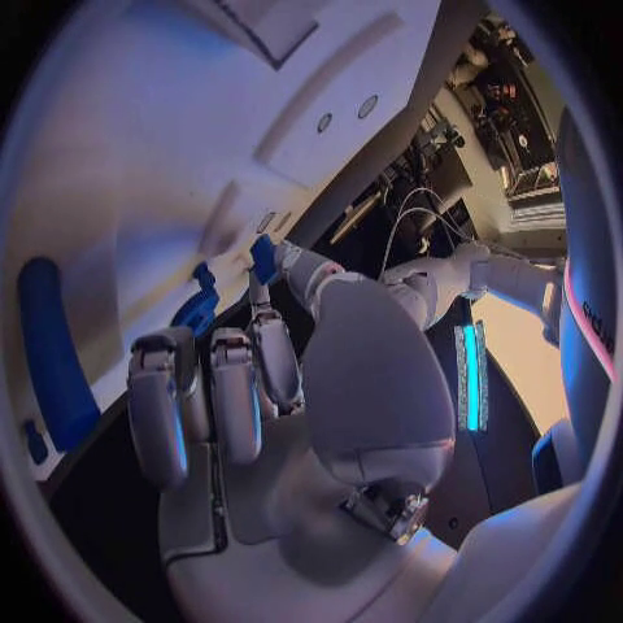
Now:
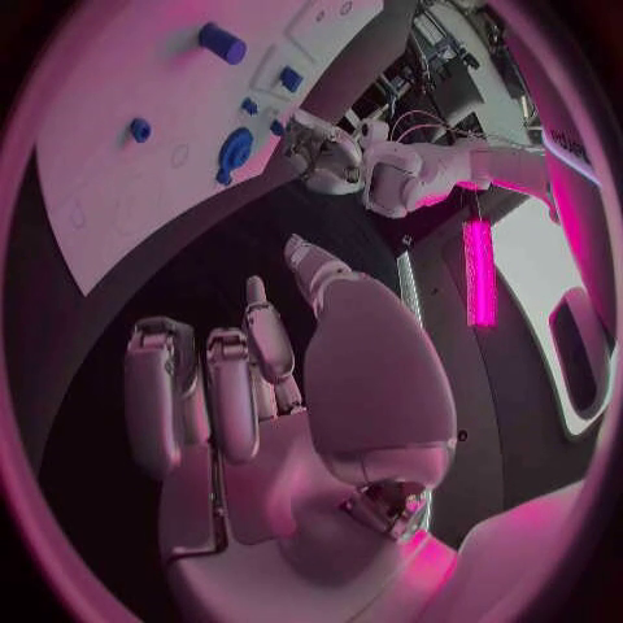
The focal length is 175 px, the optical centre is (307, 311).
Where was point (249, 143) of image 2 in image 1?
[212, 307]
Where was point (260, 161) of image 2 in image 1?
[234, 295]
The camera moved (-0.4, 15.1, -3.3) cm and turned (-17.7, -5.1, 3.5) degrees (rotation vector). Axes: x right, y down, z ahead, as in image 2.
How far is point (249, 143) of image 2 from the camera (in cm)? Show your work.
Match in image 1: (212, 307)
Lens distortion: too large to triangulate
Estimated depth: about 20.9 cm
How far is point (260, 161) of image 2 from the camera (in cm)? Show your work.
Match in image 1: (234, 295)
Lens distortion: too large to triangulate
Estimated depth: about 31.2 cm
